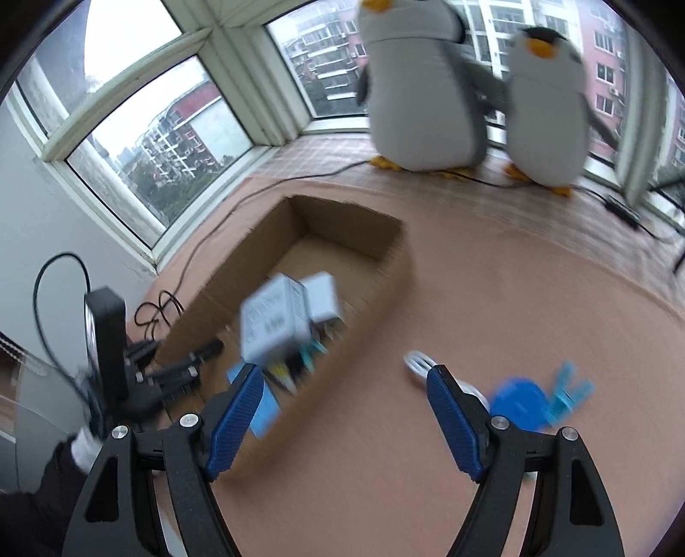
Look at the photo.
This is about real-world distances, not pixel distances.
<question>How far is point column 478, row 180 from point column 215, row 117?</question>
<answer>56.1 centimeters</answer>
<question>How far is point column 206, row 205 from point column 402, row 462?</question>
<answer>58.2 centimeters</answer>
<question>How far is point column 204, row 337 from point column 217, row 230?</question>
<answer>24.4 centimeters</answer>
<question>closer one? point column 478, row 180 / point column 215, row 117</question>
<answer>point column 478, row 180</answer>
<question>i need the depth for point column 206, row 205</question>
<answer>50.2 centimeters</answer>
